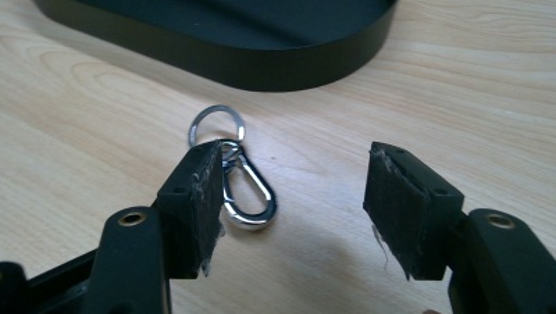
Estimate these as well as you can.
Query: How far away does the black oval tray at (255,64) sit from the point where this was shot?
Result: 0.155 metres
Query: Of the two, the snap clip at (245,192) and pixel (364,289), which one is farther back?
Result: the snap clip at (245,192)
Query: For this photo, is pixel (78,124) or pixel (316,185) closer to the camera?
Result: pixel (316,185)
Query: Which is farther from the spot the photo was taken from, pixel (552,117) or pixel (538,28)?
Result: pixel (538,28)
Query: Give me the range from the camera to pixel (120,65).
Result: 0.189 metres
